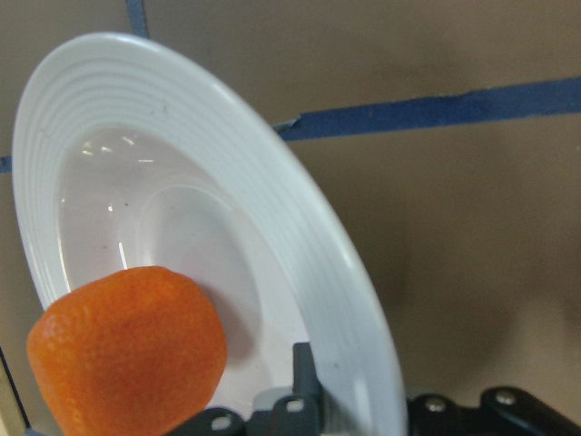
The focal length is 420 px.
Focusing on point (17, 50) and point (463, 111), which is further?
point (17, 50)

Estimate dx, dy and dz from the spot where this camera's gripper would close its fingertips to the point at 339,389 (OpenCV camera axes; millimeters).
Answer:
(1, -11, -46)

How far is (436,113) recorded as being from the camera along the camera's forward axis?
137 mm

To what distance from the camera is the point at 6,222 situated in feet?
0.943

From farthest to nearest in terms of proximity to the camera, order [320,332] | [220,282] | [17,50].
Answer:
[17,50] → [220,282] → [320,332]

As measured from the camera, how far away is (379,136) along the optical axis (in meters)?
0.148

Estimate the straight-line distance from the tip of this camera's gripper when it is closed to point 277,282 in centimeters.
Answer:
3.8

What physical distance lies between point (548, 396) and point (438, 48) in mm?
127

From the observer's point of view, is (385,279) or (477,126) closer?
(477,126)

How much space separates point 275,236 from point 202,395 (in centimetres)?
9.0

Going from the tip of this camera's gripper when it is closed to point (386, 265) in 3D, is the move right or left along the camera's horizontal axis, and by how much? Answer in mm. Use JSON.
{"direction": "right", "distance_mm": 24}

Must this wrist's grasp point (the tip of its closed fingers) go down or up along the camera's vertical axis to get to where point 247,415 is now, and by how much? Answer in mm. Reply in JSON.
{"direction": "down", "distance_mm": 37}

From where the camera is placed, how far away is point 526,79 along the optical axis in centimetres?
12.3

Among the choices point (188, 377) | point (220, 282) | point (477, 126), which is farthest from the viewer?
point (220, 282)

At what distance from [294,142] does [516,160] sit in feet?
0.252

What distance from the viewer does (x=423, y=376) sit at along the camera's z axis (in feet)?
0.562

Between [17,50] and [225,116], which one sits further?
[17,50]

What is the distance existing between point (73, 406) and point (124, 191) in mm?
90

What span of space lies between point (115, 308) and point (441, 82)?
0.137m

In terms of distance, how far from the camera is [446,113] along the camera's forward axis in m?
0.136

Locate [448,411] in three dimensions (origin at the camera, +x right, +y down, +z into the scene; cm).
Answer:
(3.9, 4.9, 10.6)

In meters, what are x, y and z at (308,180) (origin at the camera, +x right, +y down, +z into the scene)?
(0.004, -0.010, 0.107)

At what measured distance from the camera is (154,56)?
0.429 feet

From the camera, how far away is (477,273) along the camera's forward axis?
0.148 m

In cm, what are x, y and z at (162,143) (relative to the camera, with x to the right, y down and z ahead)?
(-4.6, -2.6, 14.8)

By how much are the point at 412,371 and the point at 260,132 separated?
0.393ft

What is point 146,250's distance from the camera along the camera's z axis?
0.684ft
